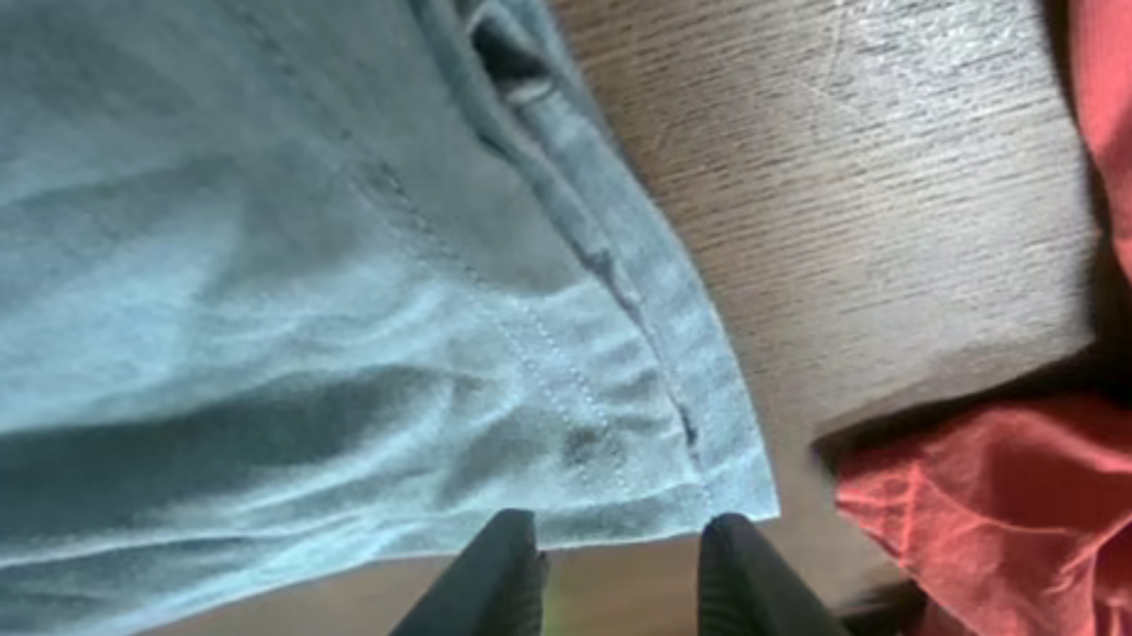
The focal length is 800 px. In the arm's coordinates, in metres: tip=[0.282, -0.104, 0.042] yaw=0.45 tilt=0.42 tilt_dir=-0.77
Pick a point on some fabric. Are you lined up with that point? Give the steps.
Fabric: at (1111, 534)
Spot straight below the gripper: (582, 328)
Gap right in the image ≈ 0.117 m
Gap up in the image ≈ -0.081 m
Image right, in the arm's axes = (cos(yaw), sin(yaw)) = (cos(0.45), sin(0.45)) = (0.900, 0.435)
Image up, in the arm's axes = (-sin(yaw), cos(yaw)) = (-0.435, 0.900)
Move = gap right * image right + gap up * image up = 0.117 * (0.900, 0.435) + (-0.081) * (-0.435, 0.900) = (0.141, -0.022) m
Goal = tip + move = (0.282, -0.104) + (0.141, -0.022) = (0.423, -0.126) m
Length of the move = sqrt(0.141^2 + (-0.022)^2) = 0.143 m
Lined up (within 0.02 m)? 0.143 >= 0.02, so no
